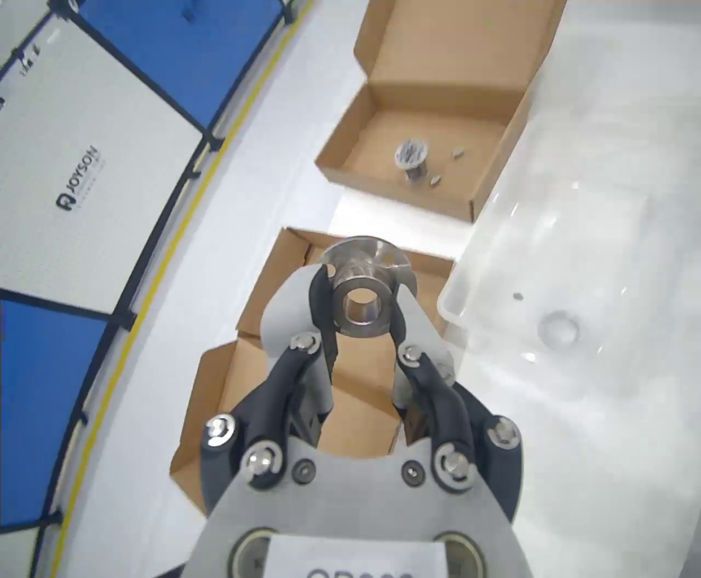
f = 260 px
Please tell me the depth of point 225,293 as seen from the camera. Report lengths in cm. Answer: 132.3 cm or so.
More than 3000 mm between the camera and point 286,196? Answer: No
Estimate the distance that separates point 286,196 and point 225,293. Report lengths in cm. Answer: Straight line: 58.7 cm.
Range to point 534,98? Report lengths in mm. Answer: Its depth is about 422 mm.
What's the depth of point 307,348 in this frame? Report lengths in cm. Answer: Point 307,348 sits about 9.2 cm away.
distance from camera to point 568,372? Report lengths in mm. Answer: That's 302 mm.
